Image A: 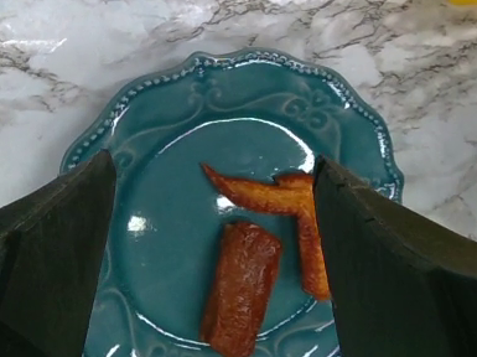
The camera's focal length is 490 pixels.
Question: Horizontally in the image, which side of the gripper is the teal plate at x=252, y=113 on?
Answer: Right.

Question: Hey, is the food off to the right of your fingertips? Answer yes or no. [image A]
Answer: Yes.

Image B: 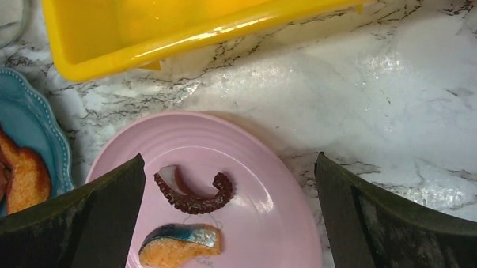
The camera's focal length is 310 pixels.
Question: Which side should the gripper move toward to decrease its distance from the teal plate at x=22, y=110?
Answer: Left.

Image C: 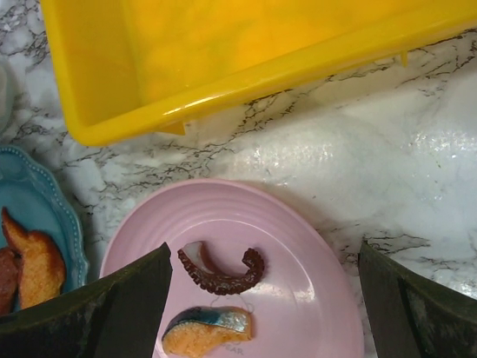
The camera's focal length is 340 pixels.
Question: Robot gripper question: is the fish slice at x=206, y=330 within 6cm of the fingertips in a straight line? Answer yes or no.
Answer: No.

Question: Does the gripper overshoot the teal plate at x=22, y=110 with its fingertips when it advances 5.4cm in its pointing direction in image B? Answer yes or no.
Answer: No.

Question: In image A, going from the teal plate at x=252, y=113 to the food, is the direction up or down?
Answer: Down.

